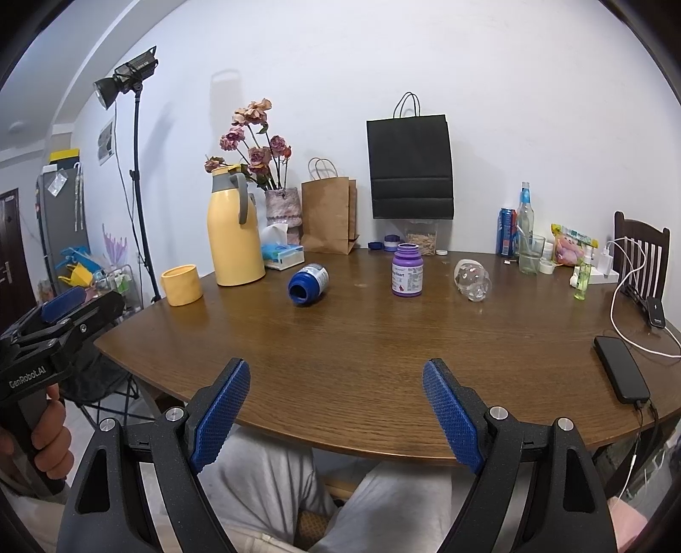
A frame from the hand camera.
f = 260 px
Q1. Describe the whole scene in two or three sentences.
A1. A person in light trousers sits at a large table in a white-walled room, with the jaws of a gripper in the foreground and another gripper held at the left. The table holds a yellow pitcher and cup, a vase of flowers, paper bags, several jars and bottles, and a black device with a cable. A lamp on a tall black stand is at the left, and a dark wooden chair is at the right.

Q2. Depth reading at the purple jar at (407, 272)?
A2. roughly 48.9 cm

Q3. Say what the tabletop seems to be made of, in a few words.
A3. Dark brown wood

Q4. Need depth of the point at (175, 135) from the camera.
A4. roughly 102.0 cm

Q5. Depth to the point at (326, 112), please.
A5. roughly 80.2 cm

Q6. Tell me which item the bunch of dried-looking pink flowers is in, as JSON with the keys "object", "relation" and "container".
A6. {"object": "flowers", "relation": "in", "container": "vase"}

